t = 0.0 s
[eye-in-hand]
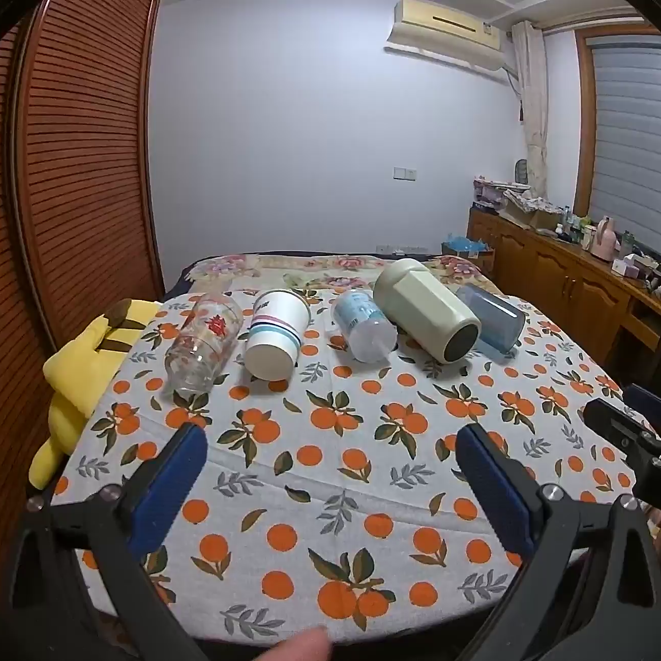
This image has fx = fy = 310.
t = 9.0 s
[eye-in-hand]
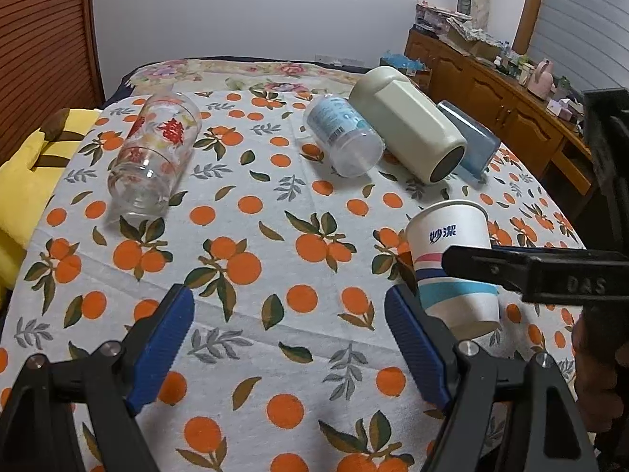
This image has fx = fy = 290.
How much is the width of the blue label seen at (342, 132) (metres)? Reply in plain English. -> Somewhere near 0.049 metres.
